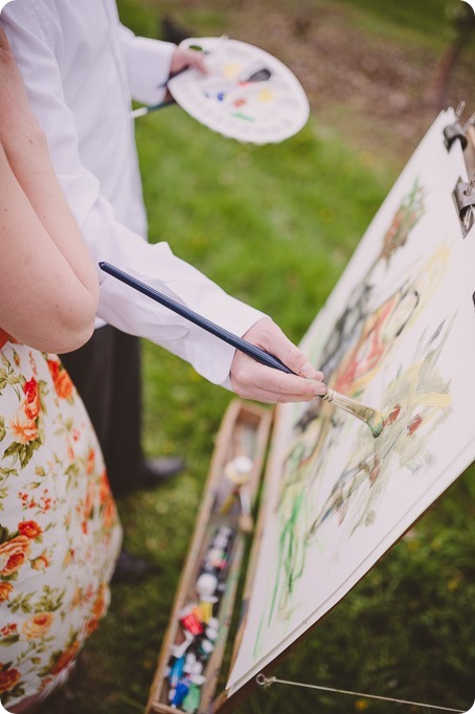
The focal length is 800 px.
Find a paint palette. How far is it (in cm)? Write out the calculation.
Location: (242, 92)
Edge pixels: (188, 70), (307, 119)
Size in pixels = √((307 − 188)² + (119 − 70)²) = 129 px
Real size ≈ 21.2 cm
Distance = focal length × real size / size in pixels = 800 × 21.2 / 129 = 131.5 cm
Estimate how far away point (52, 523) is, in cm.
105.2
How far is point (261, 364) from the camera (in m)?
1.016
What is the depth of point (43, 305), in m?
0.897
